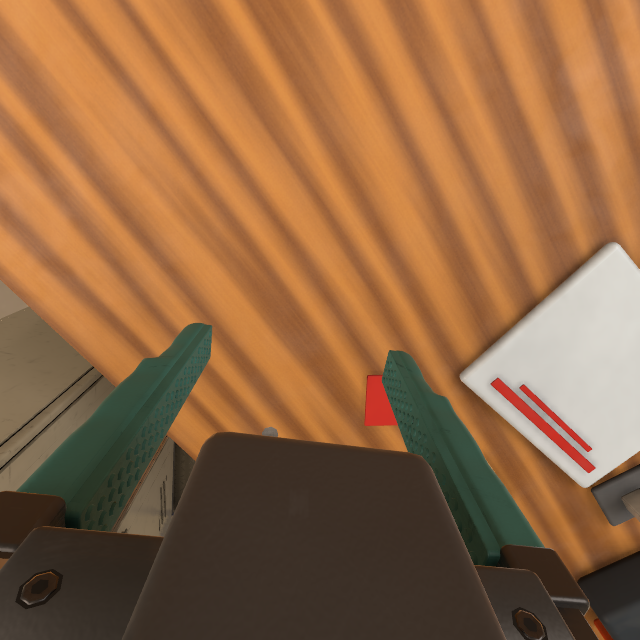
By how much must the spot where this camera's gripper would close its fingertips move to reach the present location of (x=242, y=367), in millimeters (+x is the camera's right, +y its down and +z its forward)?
(-66, 31, 184)

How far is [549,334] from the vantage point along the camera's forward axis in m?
0.336

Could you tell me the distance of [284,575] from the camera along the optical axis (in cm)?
3.1

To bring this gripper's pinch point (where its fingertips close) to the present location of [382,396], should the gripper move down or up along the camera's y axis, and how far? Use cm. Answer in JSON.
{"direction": "down", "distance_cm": 6.2}

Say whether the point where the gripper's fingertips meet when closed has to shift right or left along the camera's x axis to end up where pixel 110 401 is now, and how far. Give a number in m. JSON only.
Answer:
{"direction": "left", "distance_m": 0.048}

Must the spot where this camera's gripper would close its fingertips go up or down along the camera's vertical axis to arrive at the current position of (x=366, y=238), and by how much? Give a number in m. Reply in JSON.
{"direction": "up", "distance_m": 0.086}

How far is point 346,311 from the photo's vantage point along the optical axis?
335mm

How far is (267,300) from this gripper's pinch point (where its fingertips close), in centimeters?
16.9

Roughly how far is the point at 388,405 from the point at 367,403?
0.022 meters

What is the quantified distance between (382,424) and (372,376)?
0.192 ft

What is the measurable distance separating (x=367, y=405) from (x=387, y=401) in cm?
2.1

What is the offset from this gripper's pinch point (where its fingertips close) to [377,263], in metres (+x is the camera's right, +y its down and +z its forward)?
(0.060, -0.066, 0.152)

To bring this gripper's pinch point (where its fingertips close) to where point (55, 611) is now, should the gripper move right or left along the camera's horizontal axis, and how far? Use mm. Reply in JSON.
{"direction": "left", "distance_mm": 23}

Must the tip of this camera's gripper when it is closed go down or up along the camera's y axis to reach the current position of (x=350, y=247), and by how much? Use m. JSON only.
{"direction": "up", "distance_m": 0.079}

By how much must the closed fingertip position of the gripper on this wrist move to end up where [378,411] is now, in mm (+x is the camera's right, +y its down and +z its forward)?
(70, 79, 203)

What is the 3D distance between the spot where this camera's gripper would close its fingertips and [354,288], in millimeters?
170

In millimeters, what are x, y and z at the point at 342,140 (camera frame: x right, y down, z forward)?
(18, -142, 285)

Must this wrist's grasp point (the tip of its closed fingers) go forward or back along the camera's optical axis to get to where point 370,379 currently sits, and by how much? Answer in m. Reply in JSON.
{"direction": "forward", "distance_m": 0.189}

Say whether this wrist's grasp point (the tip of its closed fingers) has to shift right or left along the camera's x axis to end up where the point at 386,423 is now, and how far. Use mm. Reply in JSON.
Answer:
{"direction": "right", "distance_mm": 79}

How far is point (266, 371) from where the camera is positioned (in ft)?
1.160
